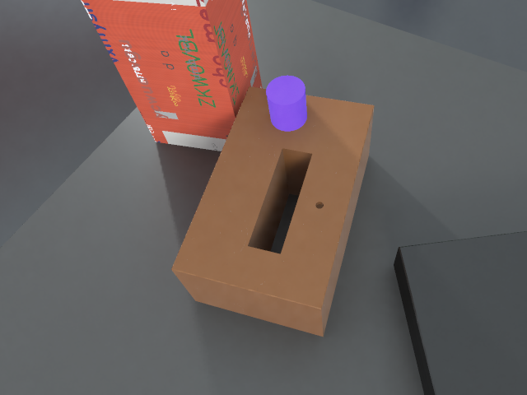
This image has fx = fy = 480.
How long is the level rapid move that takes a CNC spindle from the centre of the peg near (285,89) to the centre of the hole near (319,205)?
7.7 cm
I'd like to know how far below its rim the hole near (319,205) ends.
0.3 cm
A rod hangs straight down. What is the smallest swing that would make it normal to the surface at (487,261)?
0°
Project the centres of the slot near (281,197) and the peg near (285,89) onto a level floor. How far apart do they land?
6.8 cm
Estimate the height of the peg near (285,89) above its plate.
2.8 cm
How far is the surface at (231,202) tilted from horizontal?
0°
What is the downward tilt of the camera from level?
59°
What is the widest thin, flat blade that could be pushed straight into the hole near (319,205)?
0.5 cm
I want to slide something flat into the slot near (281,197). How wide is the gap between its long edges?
2.2 cm
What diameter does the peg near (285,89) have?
2.7 cm
